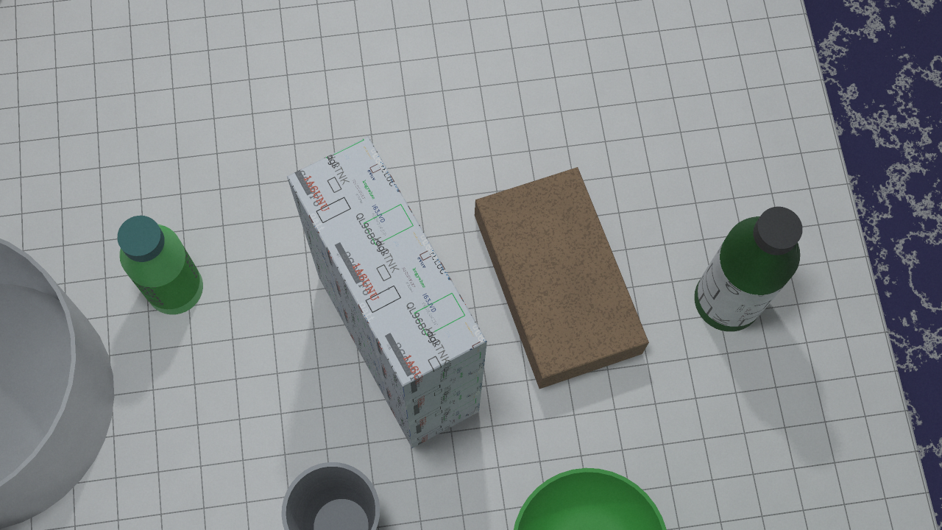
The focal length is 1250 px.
**Is the bottle at (749, 269) out past 40 centimeters from the camera? Format: JSON**
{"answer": true}

**Can you measure the box at (559, 277) to the spot at pixel (684, 400), in cm? Format: JSON**
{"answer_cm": 13.5}

**How far away does the box at (559, 277) sit from the point where this was shot, in cm? Format: JSON**
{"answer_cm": 95.3}

**Please tell me the depth of the spot at pixel (358, 503) as seen from the camera. Measure in cm. Format: JSON**
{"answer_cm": 92.5}

**Guess how far the spot at pixel (352, 324) is from the lens. Measure in cm. Format: JSON**
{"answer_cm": 89.0}

